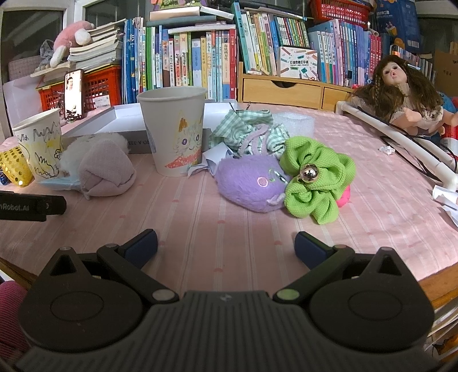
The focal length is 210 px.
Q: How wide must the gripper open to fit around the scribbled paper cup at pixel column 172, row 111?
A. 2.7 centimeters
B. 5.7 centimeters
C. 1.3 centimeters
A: B
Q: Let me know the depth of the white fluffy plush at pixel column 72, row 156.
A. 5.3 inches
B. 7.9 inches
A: B
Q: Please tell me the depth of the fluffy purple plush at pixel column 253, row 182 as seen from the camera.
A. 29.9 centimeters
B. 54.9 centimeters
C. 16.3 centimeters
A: C
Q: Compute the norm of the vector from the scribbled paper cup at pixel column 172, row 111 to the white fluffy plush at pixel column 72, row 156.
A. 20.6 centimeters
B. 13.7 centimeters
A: B
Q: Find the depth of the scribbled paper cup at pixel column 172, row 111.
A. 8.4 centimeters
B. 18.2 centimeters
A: B
